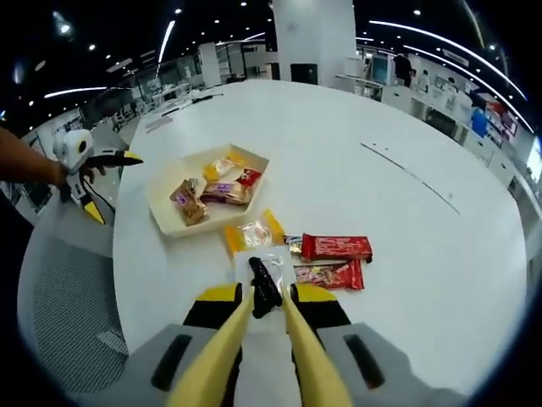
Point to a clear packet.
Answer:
(263,269)

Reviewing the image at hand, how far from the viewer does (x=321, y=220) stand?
0.237m

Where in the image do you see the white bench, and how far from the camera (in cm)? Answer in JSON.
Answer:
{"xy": [406, 229], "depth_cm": 20.6}

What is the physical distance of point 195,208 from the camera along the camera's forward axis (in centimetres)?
24.3

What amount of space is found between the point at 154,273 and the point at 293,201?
0.230m

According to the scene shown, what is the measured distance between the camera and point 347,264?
7.04 inches

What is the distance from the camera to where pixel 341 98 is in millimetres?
718

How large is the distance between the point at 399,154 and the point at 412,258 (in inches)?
11.44

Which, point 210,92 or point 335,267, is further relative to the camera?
point 210,92

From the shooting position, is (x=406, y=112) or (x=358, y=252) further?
(x=406, y=112)

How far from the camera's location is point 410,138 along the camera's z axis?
1.342 ft

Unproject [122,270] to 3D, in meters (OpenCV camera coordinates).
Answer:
(-0.230, 0.103, 0.199)

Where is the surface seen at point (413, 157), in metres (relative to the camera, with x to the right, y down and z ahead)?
(0.376, -0.126, 0.335)

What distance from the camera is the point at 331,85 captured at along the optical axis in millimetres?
2257

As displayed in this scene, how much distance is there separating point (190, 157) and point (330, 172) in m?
0.278

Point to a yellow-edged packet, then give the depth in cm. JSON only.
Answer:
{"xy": [252, 235], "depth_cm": 20.4}

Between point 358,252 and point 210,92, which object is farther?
point 210,92

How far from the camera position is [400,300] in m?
0.143

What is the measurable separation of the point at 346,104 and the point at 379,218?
2.102ft

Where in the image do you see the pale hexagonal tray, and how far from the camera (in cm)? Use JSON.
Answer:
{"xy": [161, 191], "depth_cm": 28.6}

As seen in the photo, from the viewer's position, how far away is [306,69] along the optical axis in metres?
2.064
